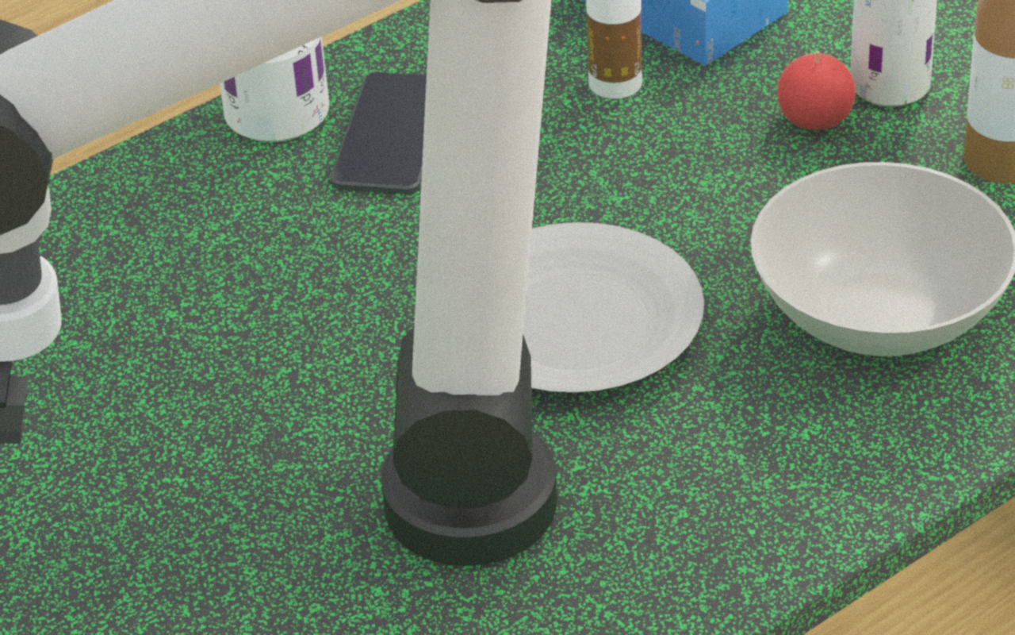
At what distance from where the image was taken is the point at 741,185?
2.008 meters

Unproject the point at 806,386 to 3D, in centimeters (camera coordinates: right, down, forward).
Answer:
(20.7, 4.8, 183.8)

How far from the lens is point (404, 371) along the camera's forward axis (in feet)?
5.579

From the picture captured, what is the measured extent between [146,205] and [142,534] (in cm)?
35.0

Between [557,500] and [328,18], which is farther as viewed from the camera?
[557,500]

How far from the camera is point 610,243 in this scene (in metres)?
1.940

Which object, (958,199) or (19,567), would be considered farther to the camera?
(958,199)

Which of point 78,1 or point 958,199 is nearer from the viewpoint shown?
point 958,199

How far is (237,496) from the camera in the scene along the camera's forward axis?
5.847 ft

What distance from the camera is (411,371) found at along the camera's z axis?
1.690 m

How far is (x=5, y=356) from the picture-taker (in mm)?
1627

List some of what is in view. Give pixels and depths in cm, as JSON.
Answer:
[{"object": "phone", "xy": [384, 136], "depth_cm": 206.0}, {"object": "plate", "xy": [605, 306], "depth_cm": 190.4}]

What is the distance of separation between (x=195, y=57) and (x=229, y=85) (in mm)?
576

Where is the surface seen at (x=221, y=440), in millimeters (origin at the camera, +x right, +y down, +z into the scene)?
(-197, 84, 1824)

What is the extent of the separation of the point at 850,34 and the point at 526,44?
72.0 cm

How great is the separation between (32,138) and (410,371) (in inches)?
12.39

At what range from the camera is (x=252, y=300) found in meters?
1.933

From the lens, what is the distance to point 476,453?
1666 mm
